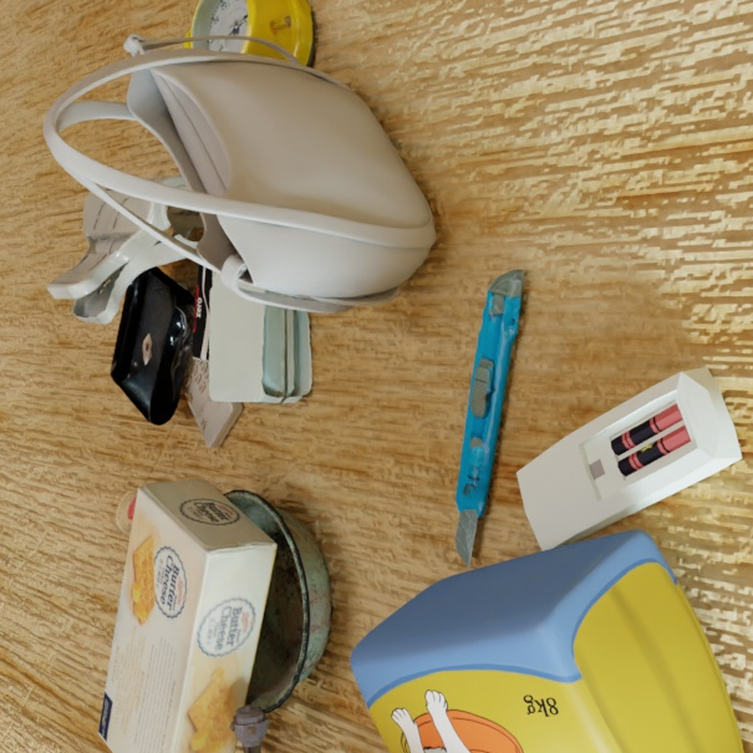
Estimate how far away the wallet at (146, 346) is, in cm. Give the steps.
Opposite edges: (168, 276), (142, 416)
True span: about 11.5 cm
Apparent span = sqrt((168 - 142)^2 + (416 - 276)^2) = 142 px
Focal length: about 1140 px
Depth = focal length * true span / apparent span = 1140 * 11.5 / 142 = 92.3 cm
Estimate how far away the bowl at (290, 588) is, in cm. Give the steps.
Opposite edges: (246, 490), (269, 712)
True span: about 16.0 cm
Apparent span = sqrt((269 - 246)^2 + (712 - 490)^2) = 223 px
Depth = focal length * true span / apparent span = 1140 * 16.0 / 223 = 81.8 cm
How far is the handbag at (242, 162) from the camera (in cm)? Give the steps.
Opposite edges: (101, 68), (417, 270)
True span: about 22.2 cm
Apparent span = sqrt((417 - 101)^2 + (270 - 68)^2) = 375 px
Depth = focal length * true span / apparent span = 1140 * 22.2 / 375 = 67.5 cm
